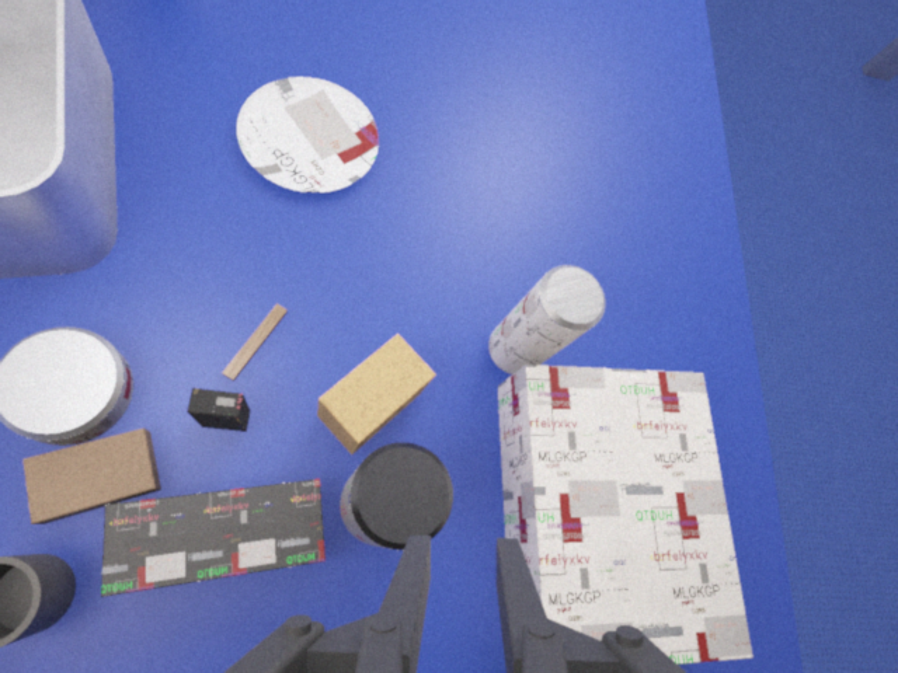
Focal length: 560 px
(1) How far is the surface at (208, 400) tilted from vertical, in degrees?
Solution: About 90 degrees
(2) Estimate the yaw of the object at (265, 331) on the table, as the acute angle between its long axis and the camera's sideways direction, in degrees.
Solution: About 60 degrees
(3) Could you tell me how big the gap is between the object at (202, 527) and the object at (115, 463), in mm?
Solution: About 4 millimeters
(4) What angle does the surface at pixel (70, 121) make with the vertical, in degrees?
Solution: About 1 degree
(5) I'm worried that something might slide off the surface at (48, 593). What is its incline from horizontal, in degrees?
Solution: About 90 degrees
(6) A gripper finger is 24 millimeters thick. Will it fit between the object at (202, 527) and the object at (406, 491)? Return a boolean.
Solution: False
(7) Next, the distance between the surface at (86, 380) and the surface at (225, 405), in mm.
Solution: About 108 millimeters
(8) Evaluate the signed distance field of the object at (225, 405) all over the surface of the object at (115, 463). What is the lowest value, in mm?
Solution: About 37 millimeters
